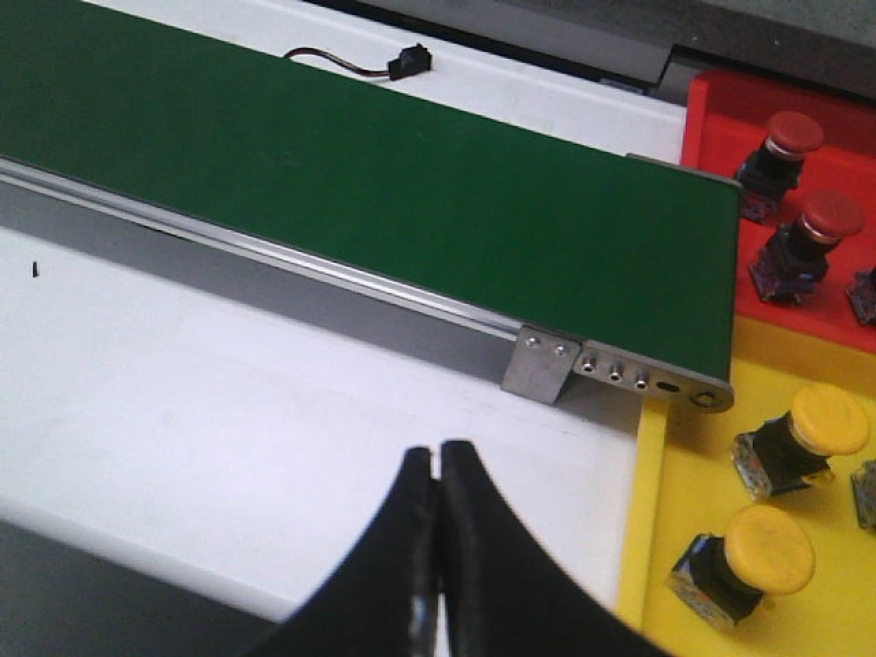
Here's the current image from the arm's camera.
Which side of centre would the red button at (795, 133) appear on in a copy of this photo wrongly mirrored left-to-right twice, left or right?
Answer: right
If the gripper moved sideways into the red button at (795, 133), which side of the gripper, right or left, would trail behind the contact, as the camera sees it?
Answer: left
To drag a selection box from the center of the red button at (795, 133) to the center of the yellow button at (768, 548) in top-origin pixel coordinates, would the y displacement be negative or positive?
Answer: positive
